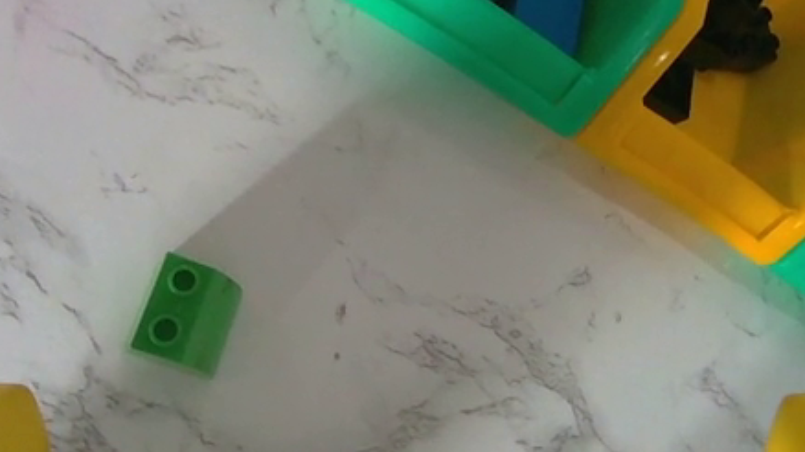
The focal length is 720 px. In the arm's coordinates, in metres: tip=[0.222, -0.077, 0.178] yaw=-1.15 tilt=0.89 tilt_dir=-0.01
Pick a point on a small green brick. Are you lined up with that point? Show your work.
Small green brick: at (184, 313)
Where the gripper would land if lowered straight down: (177, 405)
Offset right in the image ≈ -0.006 m
Offset up in the image ≈ 0.028 m
Image right, in the arm's axes = (cos(yaw), sin(yaw)) = (cos(-1.15), sin(-1.15)) = (0.408, -0.913)
Image up, in the arm's axes = (-sin(yaw), cos(yaw)) = (0.913, 0.408)
Move = offset right × image right + offset up × image up = -0.006 × (0.408, -0.913) + 0.028 × (0.913, 0.408) = (0.023, 0.017) m
Goal = tip + move = (0.222, -0.077) + (0.023, 0.017) = (0.245, -0.060) m
Length of the move = √(0.023² + 0.017²) = 0.029 m
Lined up (within 0.02 m)? 0.029 ≥ 0.02, so no
